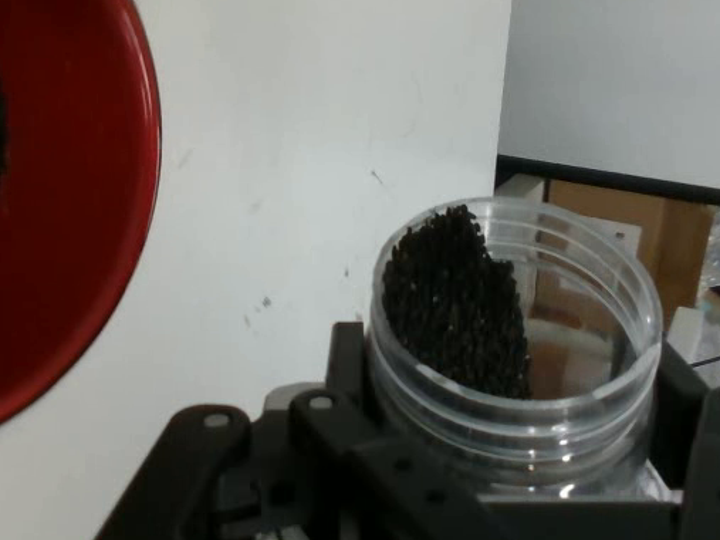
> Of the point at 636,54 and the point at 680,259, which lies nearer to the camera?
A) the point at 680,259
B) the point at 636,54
B) the point at 636,54
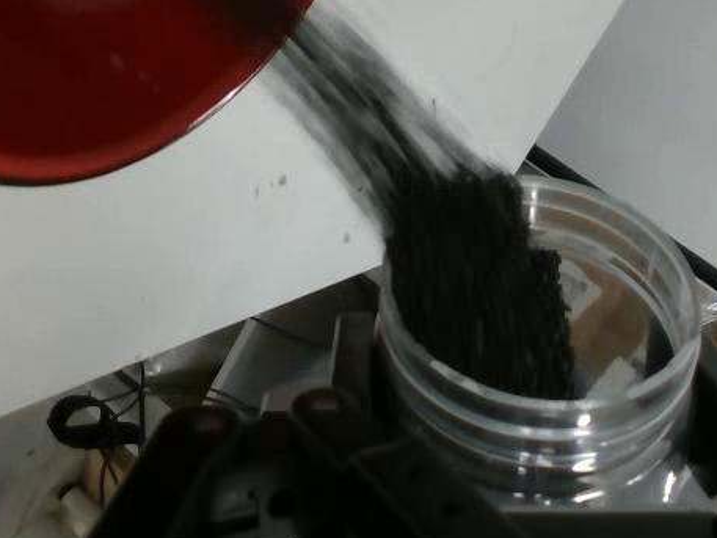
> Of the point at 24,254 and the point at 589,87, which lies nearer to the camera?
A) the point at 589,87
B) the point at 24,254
B) the point at 24,254
